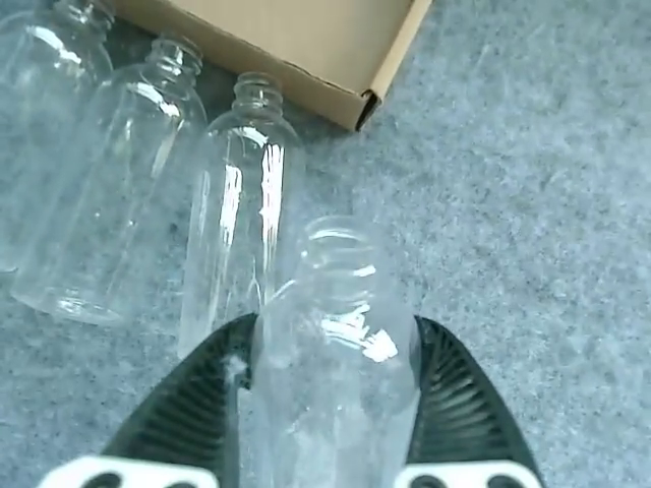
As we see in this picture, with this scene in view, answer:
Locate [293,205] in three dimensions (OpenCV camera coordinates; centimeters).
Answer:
(-1.9, -1.7, 19.6)

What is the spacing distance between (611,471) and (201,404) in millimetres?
194

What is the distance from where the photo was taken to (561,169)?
0.21 metres

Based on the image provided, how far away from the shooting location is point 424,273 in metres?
0.20

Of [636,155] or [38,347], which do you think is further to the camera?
[636,155]

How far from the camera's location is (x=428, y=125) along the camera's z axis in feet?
0.67

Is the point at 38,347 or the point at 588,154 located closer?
the point at 38,347

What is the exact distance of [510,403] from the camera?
0.20 metres

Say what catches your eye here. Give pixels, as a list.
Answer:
- bare bottle (331, 386)

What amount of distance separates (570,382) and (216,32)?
0.20 m

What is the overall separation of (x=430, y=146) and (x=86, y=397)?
0.574 feet

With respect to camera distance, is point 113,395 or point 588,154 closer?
point 113,395

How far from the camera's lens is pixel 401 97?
20.5 centimetres

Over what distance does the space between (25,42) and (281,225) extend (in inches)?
5.15

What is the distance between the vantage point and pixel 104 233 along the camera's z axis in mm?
186

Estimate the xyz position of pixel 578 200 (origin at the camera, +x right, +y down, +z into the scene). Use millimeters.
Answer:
(109, -20, 209)

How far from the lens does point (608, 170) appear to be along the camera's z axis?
21.2cm

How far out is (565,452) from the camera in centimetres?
19.7
